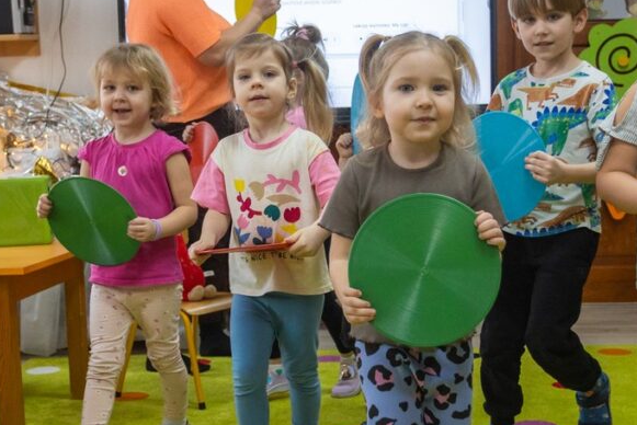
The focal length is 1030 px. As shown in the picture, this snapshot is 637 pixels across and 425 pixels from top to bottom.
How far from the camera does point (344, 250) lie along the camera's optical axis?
5.49ft

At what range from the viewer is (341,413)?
9.48ft

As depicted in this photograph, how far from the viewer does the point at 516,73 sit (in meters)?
2.36

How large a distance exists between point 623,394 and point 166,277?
1405mm

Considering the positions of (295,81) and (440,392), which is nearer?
(440,392)

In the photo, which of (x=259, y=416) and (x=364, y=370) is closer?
(x=364, y=370)

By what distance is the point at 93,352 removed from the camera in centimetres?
246

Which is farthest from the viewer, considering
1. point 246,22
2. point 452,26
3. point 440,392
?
point 452,26

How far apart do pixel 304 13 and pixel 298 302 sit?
248 cm

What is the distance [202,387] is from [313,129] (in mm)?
952

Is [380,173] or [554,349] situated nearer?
[380,173]

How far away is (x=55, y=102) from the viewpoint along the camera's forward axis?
14.0 feet

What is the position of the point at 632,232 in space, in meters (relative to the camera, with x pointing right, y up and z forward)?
(1.42, -0.09, 4.57)

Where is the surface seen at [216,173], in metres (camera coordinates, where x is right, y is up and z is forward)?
(-0.21, 0.08, 2.22)

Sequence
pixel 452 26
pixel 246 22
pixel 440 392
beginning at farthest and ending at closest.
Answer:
pixel 452 26 → pixel 246 22 → pixel 440 392

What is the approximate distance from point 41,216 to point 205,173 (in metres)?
0.41

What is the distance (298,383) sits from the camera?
7.20 feet

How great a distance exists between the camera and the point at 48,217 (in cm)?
238

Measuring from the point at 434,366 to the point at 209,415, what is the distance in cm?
142

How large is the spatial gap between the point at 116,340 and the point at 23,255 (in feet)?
1.99

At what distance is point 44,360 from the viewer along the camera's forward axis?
379 centimetres

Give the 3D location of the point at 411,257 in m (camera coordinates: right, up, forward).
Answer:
(0.14, -0.07, 1.55)

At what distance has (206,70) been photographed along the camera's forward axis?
348 centimetres
